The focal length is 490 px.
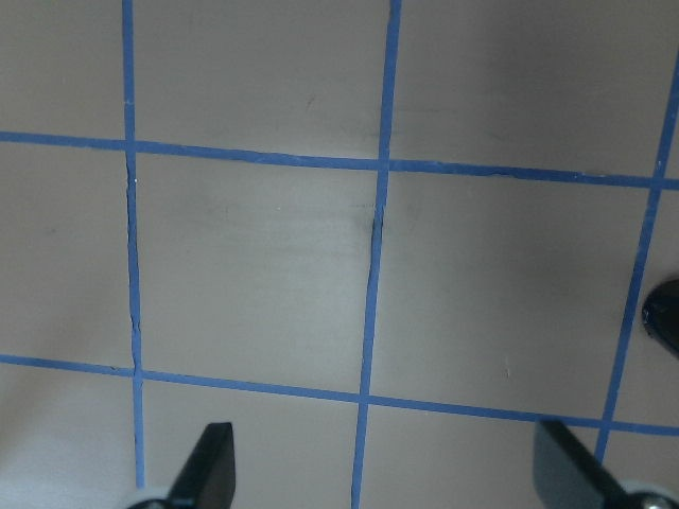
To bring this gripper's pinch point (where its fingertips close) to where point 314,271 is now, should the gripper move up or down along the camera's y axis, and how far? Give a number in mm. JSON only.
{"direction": "up", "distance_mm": 41}

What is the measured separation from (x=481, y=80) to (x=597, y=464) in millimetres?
370

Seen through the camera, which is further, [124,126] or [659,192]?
[124,126]

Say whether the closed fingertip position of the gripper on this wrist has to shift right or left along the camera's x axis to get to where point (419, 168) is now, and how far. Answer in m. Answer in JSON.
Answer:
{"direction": "right", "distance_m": 0.057}

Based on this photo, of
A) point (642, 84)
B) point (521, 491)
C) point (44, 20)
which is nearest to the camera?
point (642, 84)

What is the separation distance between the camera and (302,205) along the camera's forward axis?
46.3cm

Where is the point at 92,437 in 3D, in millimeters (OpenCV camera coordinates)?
(-279, 205, 544)

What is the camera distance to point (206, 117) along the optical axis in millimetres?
454

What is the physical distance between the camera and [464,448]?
50.4 centimetres

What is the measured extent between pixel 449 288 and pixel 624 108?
21.6cm

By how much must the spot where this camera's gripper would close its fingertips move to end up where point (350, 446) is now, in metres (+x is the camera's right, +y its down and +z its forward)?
(-0.005, 0.145, 0.356)

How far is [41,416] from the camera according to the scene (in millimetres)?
544

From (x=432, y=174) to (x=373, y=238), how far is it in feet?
0.261

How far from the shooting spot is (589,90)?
41.8 cm

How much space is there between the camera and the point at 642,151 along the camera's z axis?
0.425m

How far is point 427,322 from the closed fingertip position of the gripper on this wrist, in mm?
325

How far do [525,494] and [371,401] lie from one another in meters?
0.189

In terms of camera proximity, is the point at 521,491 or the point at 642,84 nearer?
the point at 642,84

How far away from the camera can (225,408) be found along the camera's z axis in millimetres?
520

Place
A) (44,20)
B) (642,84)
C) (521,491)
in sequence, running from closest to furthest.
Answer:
(642,84)
(44,20)
(521,491)

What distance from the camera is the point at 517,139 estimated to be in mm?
432

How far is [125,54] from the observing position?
1.468 ft

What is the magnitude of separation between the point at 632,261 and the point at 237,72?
1.306ft

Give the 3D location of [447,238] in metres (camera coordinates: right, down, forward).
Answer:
(0.096, -0.015, 0.458)

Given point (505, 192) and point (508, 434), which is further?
point (508, 434)

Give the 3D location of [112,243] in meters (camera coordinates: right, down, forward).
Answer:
(-0.231, -0.010, 0.490)

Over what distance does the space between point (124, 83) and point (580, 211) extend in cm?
43.3
